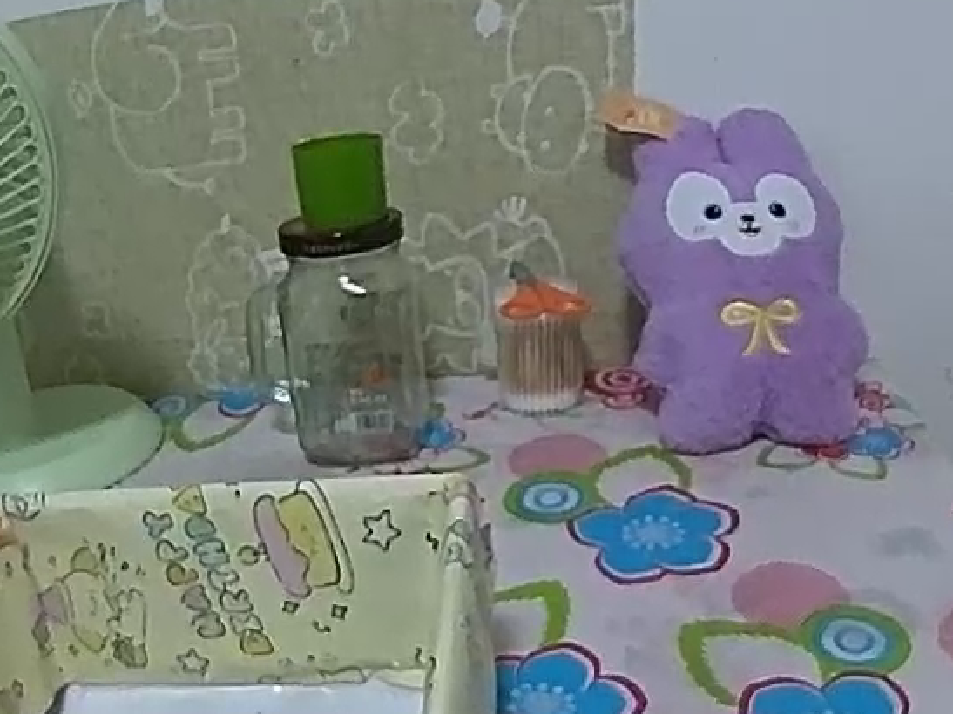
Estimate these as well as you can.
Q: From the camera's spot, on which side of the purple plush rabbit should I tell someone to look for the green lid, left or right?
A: left
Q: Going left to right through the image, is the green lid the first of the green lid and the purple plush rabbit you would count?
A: yes
